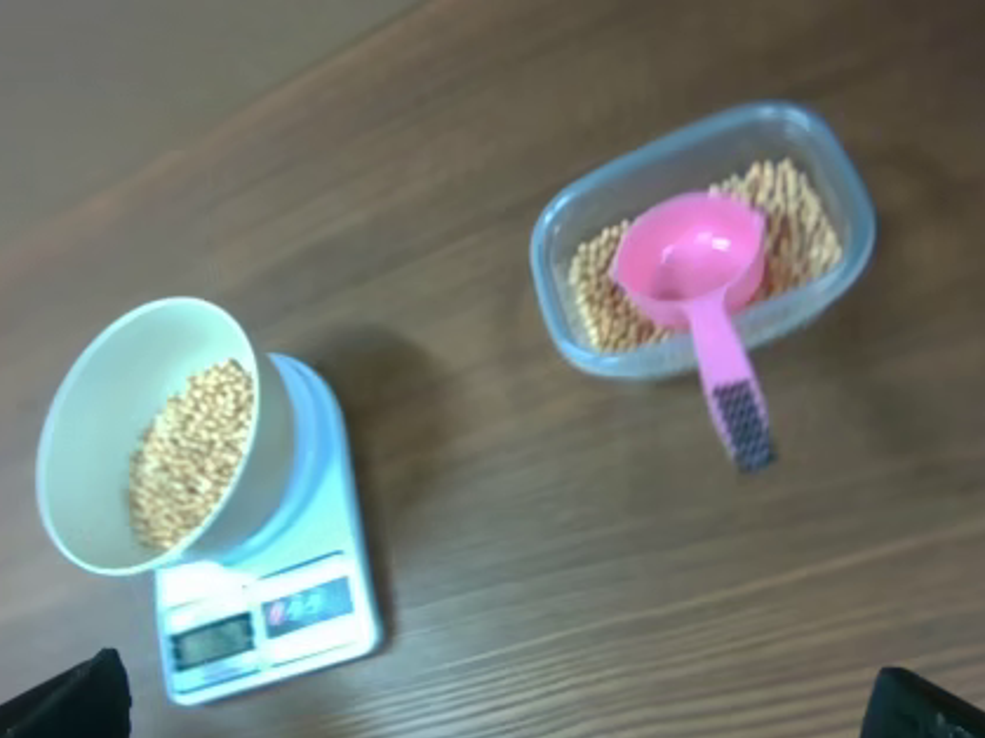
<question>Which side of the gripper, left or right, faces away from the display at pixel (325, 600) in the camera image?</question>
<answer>right</answer>
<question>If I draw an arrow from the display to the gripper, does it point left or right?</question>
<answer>right</answer>
